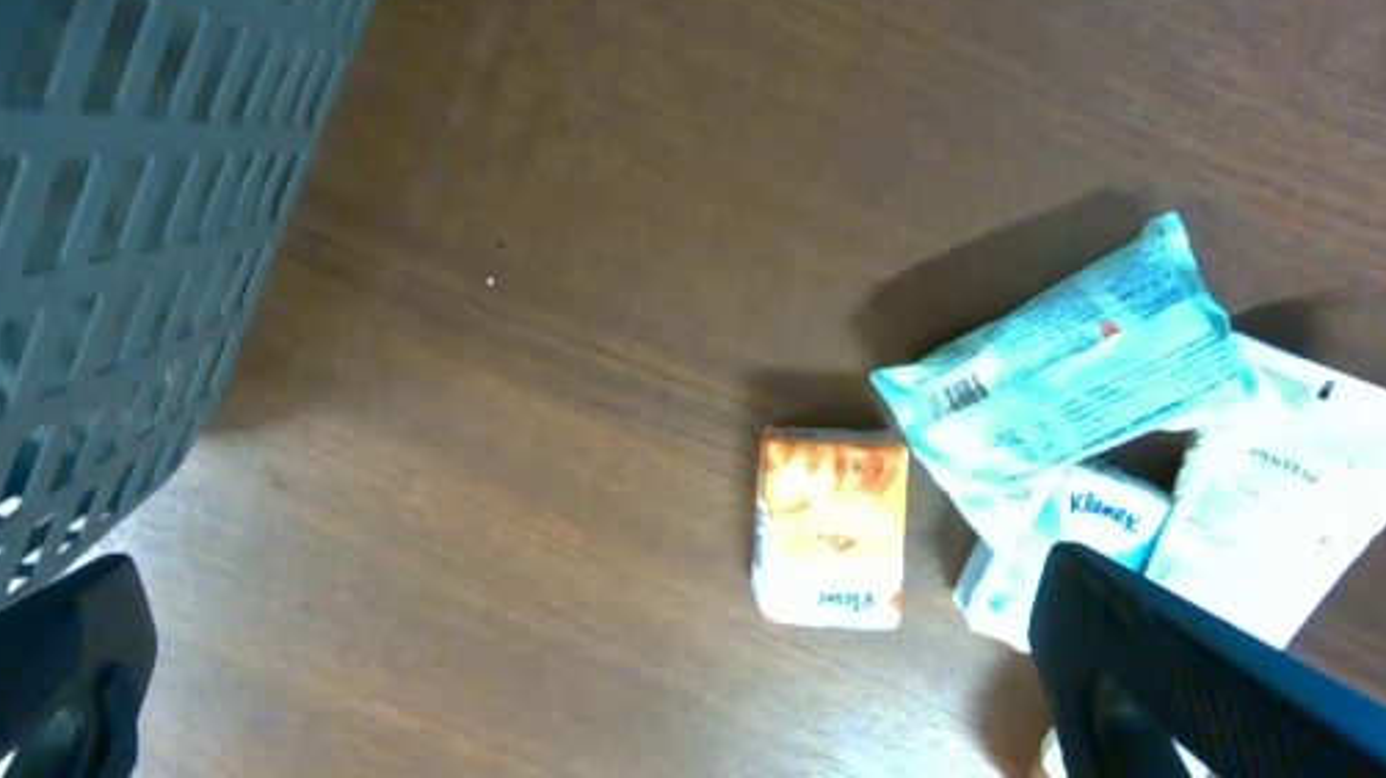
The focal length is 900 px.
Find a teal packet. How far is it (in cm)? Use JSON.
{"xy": [1089, 373], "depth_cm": 31.9}
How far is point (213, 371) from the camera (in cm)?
36.4
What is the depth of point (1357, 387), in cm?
32.0
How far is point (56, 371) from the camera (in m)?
0.23
